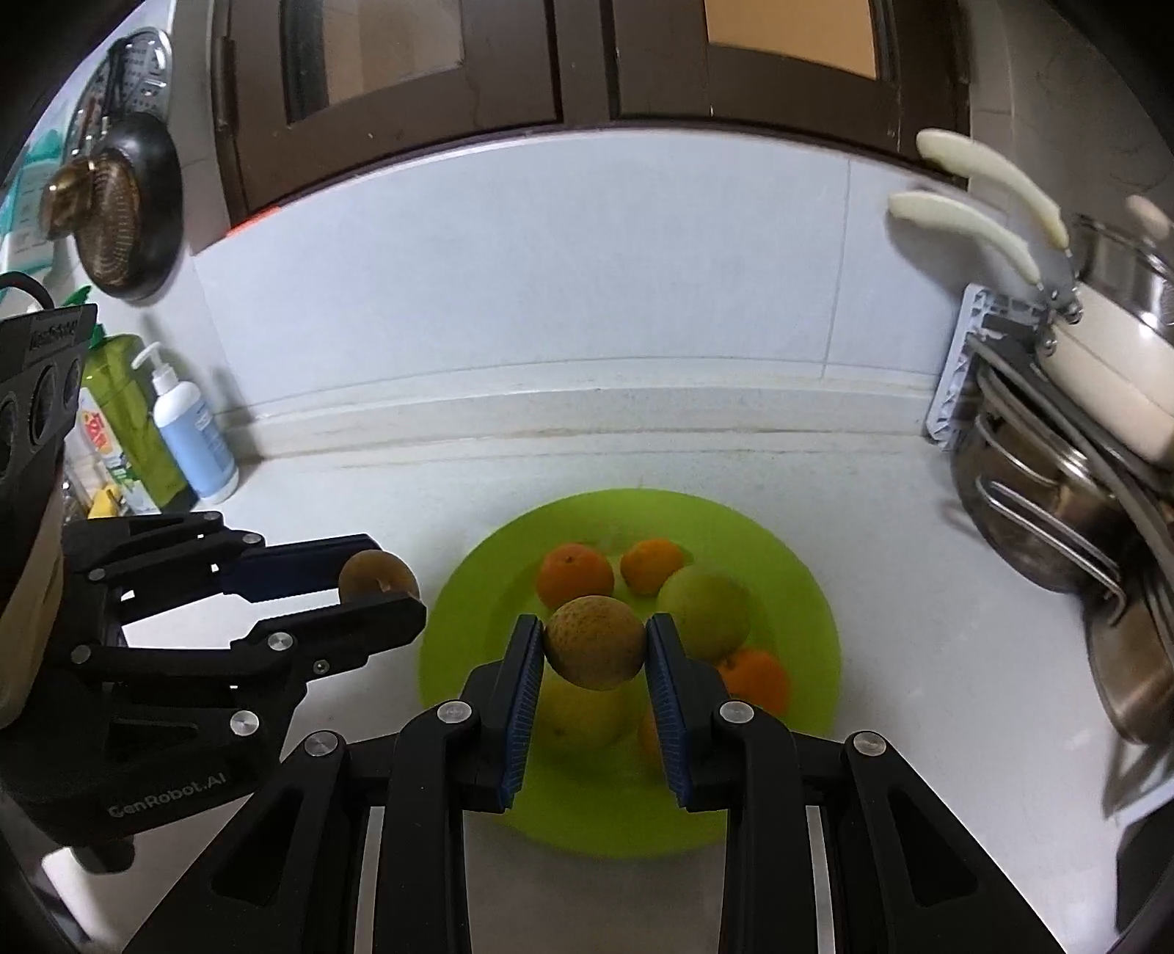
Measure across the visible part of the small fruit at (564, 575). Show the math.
True size ≈ 4.2 cm
Endpoints: (534, 583), (609, 564)
Size in the image = sqrt((609 - 534)^2 + (583 - 564)^2) = 77 px
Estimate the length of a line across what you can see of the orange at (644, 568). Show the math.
True size ≈ 3.4 cm
Endpoints: (628, 586), (671, 541)
Size in the image = sqrt((671 - 628)^2 + (586 - 541)^2) = 62 px
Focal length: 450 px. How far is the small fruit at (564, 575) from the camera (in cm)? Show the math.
Distance = focal length * true size / size in the image = 450 * 4.2 / 77 = 24.5 cm
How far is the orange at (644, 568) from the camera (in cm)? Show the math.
Distance = focal length * true size / size in the image = 450 * 3.4 / 62 = 24.7 cm
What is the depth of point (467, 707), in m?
0.080
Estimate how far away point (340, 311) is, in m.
0.324
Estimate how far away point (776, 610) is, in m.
0.232
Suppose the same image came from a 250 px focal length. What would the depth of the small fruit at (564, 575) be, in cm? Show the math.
Distance = focal length * true size / size in the image = 250 * 4.2 / 77 = 13.6 cm
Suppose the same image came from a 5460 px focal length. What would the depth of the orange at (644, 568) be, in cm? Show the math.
Distance = focal length * true size / size in the image = 5460 * 3.4 / 62 = 299.4 cm
